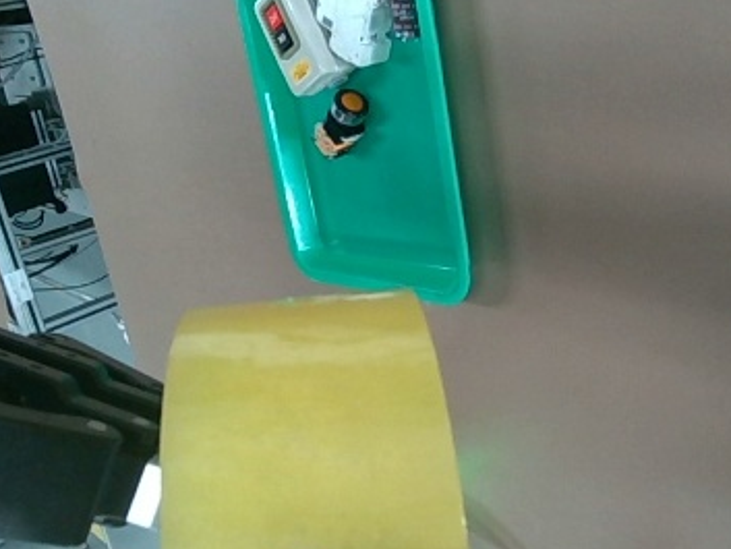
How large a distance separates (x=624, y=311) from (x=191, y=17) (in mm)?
617

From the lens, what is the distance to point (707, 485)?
25.29 inches

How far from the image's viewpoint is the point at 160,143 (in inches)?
44.36

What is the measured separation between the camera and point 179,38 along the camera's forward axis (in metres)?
0.995

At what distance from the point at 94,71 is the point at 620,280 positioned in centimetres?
87.2

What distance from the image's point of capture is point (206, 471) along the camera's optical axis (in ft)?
0.425

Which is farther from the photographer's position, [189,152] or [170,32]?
[189,152]

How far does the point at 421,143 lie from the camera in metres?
0.741

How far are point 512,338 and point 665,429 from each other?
163mm

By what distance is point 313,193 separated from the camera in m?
0.888

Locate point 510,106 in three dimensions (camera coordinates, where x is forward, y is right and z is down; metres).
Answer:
(0.661, 0.120, -0.137)

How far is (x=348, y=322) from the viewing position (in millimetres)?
154

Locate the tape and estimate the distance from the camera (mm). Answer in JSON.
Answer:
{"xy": [313, 518], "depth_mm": 125}

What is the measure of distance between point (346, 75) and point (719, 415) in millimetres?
446

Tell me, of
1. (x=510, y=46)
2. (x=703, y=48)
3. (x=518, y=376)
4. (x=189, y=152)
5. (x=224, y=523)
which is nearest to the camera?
(x=224, y=523)

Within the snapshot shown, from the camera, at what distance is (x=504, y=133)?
676 mm

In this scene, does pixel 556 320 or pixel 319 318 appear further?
pixel 556 320

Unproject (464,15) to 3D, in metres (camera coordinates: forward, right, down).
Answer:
(0.665, 0.082, -0.212)
